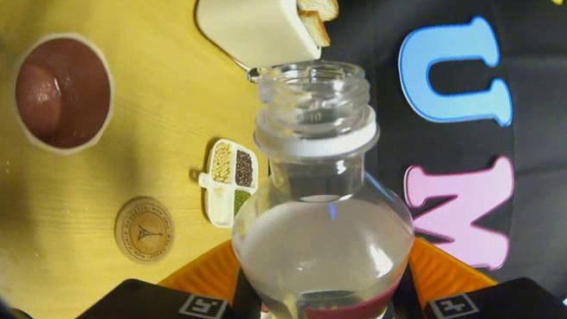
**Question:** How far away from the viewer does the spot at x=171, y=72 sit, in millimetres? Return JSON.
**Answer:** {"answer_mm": 363}

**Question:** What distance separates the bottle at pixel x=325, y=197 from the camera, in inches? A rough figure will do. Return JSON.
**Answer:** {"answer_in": 3}

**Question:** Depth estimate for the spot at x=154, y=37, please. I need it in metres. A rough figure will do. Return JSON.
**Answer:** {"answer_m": 0.32}

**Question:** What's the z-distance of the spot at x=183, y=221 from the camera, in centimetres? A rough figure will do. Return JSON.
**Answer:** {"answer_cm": 36}

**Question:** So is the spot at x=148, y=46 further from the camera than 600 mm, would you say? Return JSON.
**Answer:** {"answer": false}

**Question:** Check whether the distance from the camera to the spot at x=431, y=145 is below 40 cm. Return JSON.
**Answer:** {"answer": false}

